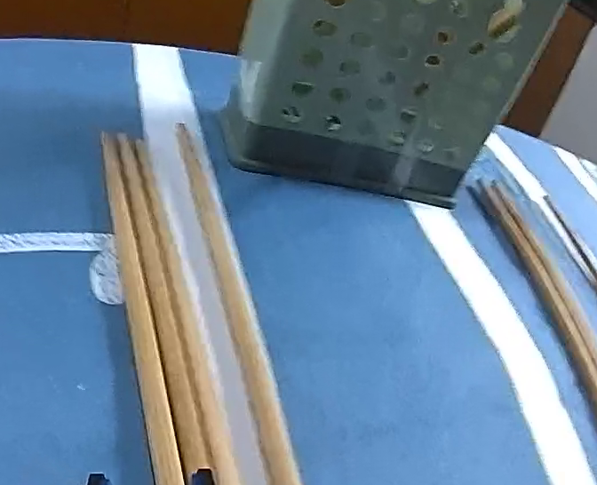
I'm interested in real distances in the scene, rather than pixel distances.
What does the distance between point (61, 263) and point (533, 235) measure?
25.4cm

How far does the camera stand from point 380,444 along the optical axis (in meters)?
0.160

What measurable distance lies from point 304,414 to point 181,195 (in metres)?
0.106

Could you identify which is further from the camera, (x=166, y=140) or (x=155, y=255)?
(x=166, y=140)

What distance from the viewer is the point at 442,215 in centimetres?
28.8

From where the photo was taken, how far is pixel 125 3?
3.964 ft

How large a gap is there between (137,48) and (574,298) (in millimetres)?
296

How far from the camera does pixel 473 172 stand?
0.351 m

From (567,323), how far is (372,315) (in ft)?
0.382

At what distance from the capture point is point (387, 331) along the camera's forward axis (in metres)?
0.200

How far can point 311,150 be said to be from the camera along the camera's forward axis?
25.5cm

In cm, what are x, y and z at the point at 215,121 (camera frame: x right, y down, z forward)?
(-4.0, -6.4, 28.0)

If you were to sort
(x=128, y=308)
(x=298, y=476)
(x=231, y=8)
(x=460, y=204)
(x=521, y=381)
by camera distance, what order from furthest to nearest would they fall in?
(x=231, y=8), (x=460, y=204), (x=521, y=381), (x=128, y=308), (x=298, y=476)

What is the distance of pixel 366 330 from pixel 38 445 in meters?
0.119

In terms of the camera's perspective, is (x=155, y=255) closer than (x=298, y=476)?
No

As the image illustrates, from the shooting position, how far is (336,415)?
0.532 feet

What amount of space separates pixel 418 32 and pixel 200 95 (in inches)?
5.17

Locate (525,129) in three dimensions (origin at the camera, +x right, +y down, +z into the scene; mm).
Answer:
(882, -456, 1952)

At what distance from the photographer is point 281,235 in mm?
222

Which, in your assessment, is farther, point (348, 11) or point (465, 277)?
point (465, 277)

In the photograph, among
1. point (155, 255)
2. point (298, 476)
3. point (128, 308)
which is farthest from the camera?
point (155, 255)

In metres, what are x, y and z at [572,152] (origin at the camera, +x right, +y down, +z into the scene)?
(1.042, -0.374, 1.864)

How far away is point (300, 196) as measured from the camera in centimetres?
25.0
